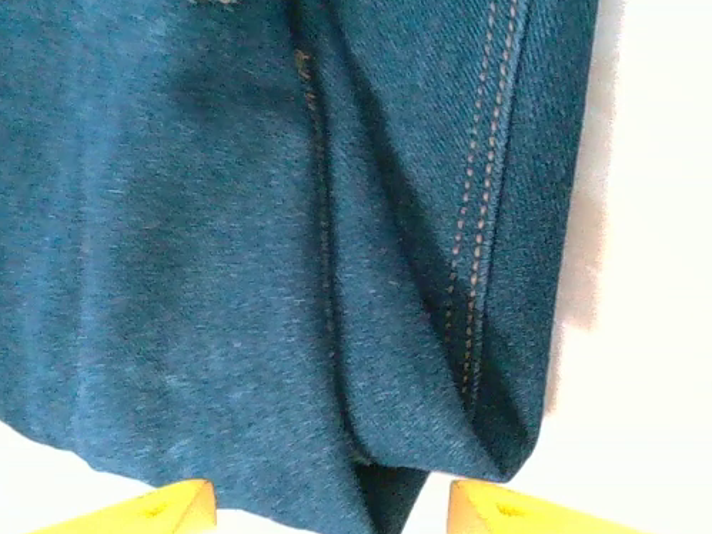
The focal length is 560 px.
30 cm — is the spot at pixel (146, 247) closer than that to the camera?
yep
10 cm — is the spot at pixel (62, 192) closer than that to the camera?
nope
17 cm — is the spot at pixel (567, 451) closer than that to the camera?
yep
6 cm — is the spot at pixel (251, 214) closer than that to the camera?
nope
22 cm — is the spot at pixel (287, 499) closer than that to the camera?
yep
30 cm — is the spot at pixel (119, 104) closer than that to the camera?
yep
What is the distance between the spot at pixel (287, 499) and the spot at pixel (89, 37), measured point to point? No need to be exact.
~14 cm
